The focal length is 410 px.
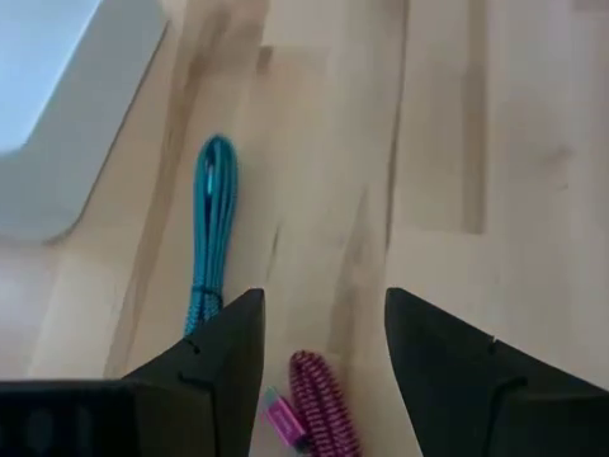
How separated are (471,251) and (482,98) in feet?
0.281

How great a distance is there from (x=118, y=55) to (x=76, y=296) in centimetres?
13.9

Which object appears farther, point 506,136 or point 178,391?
point 506,136

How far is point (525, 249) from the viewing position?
7.53 inches

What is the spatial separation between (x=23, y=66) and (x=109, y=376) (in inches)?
8.99

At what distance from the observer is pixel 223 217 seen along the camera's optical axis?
21.2cm

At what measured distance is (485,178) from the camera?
0.675 ft

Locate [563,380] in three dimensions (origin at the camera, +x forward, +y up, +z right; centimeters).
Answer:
(6.3, -2.3, 3.9)

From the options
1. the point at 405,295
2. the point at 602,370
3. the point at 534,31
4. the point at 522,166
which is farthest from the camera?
the point at 534,31

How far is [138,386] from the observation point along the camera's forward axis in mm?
38

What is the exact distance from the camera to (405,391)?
0.093 m

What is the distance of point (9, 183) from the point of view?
182 millimetres

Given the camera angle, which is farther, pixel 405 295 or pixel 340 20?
pixel 340 20

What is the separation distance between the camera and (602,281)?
7.17 inches

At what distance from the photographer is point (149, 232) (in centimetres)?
22.3

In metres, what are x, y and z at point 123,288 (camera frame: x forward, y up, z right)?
(0.213, -0.032, -0.096)

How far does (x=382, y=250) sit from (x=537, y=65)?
132mm

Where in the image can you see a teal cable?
(211, 227)
